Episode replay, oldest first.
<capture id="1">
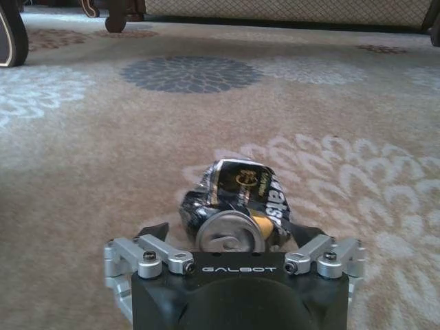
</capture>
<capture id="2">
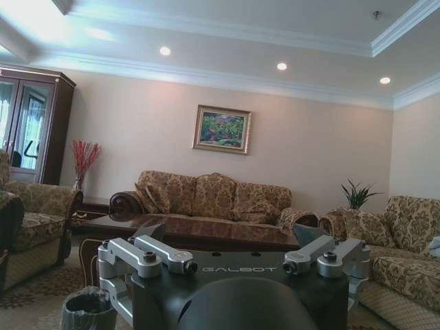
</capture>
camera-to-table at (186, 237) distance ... 169.0 centimeters
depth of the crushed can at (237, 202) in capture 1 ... 21.9 centimeters
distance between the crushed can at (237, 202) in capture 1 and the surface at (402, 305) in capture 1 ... 13.9 centimeters
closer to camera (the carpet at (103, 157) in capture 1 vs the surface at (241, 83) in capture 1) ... the carpet at (103, 157) in capture 1
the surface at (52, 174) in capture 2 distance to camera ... 349.7 centimeters
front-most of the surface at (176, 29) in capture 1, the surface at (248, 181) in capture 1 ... the surface at (248, 181) in capture 1
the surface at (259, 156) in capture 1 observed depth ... 35.9 centimeters
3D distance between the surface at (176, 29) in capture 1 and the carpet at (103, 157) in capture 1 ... 127.6 centimeters
